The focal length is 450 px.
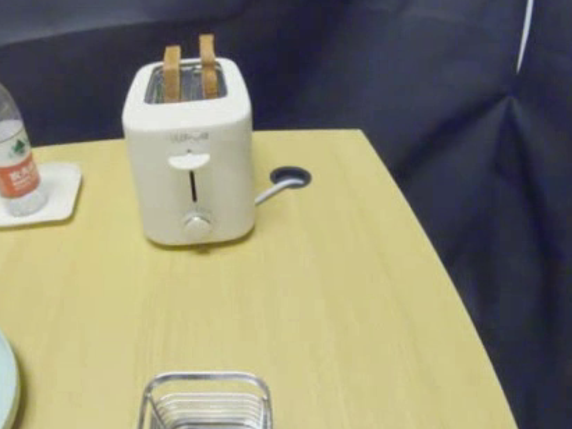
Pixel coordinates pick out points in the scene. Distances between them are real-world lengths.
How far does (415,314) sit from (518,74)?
677 mm

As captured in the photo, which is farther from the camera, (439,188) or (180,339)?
(439,188)

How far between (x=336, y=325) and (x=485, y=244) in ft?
2.222

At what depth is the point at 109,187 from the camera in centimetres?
58.4

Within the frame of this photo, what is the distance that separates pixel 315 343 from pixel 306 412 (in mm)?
79

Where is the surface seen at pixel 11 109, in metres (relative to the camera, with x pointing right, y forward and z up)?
(-0.317, 0.446, 0.152)

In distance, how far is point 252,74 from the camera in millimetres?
784

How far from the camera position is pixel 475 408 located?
31.6 centimetres

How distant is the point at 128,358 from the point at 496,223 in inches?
32.11

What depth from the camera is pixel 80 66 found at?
70.6 centimetres

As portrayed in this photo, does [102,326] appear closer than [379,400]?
No

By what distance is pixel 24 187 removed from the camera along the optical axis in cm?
50.0

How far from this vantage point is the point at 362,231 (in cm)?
51.0

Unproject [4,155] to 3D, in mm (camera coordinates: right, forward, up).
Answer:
(-332, 459, 90)

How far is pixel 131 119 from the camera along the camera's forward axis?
39.3 cm

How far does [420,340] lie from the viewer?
1.247ft

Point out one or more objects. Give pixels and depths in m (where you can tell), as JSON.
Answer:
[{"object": "wire cutlery holder", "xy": [206, 411]}, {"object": "wooden table", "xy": [294, 325], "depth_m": 0.394}, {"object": "toaster", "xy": [189, 153], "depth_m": 0.398}]

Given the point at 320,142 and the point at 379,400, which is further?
the point at 320,142
